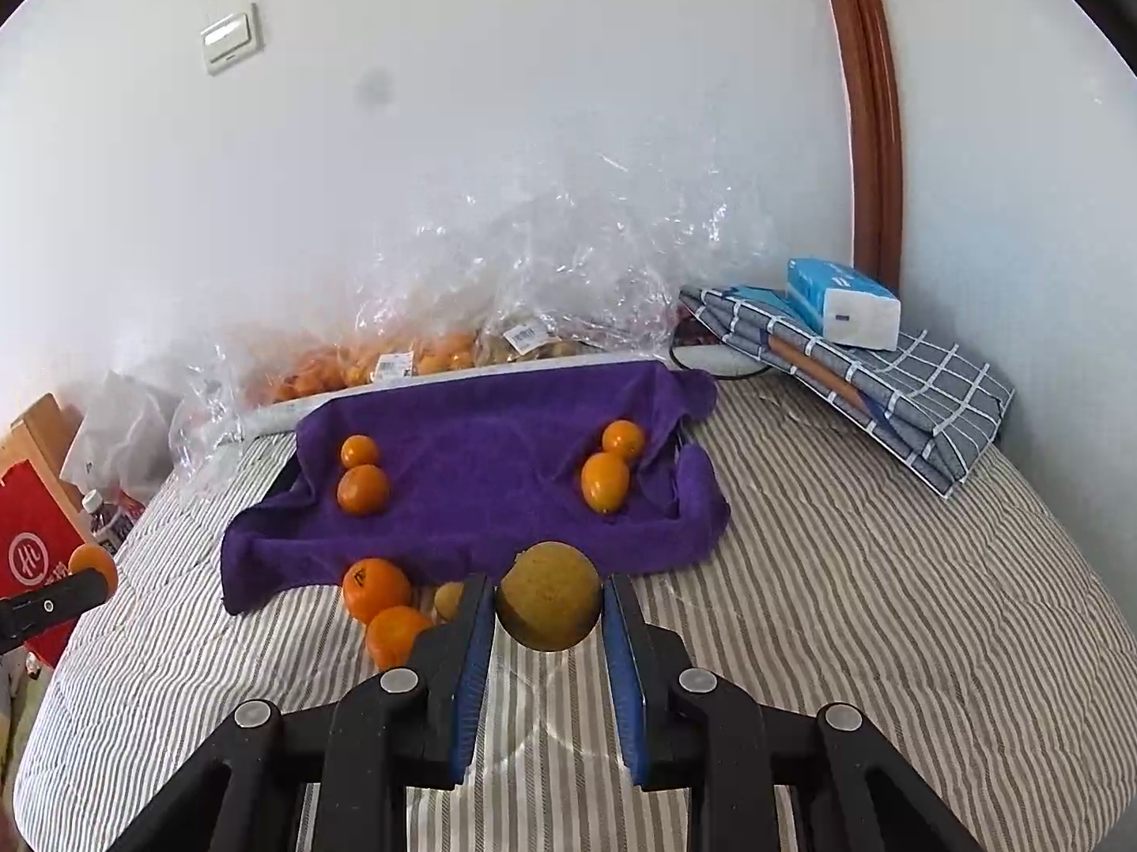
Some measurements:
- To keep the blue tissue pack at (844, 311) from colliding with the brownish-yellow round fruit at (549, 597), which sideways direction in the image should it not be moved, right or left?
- Left
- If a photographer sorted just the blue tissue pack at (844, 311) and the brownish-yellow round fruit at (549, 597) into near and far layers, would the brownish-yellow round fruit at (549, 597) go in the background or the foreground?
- The foreground
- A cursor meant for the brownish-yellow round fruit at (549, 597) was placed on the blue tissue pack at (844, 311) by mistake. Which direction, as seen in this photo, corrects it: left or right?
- Left
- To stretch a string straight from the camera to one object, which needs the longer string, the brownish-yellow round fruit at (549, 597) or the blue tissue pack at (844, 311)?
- The blue tissue pack
